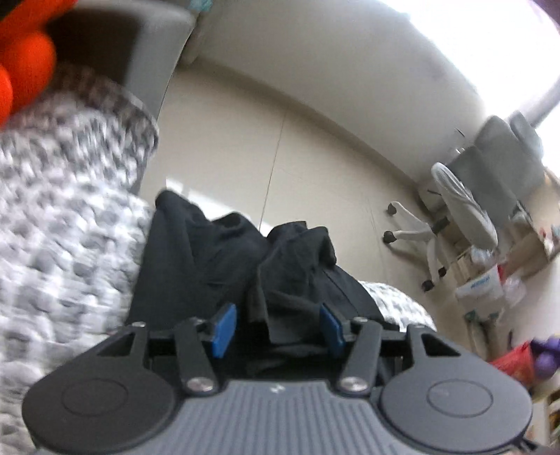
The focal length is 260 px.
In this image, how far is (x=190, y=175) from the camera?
34.25 inches

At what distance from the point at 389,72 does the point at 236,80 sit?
3.504ft

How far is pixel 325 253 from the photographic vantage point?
252 mm

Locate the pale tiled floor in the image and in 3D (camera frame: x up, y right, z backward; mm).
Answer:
(315, 158), at (498, 218, -1404)

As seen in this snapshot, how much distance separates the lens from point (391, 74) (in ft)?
4.580

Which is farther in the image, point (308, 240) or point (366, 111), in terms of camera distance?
point (366, 111)

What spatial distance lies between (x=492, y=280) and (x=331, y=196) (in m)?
1.133

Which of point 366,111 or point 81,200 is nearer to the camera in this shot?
point 81,200

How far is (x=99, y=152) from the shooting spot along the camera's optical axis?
267mm

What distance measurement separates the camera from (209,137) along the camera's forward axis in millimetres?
1050

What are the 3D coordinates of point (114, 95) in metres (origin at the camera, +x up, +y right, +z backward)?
(0.214, -0.230, -0.270)

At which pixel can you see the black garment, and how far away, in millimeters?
[210,258], 207 millimeters

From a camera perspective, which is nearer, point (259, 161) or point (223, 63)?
point (259, 161)

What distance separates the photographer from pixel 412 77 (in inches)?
54.15

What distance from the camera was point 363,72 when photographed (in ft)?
4.678

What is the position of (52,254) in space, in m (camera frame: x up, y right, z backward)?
(-0.006, -0.157, -0.133)

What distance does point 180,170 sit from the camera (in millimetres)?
857

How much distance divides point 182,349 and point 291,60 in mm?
1867

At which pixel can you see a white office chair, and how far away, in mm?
(455, 210), 970 mm
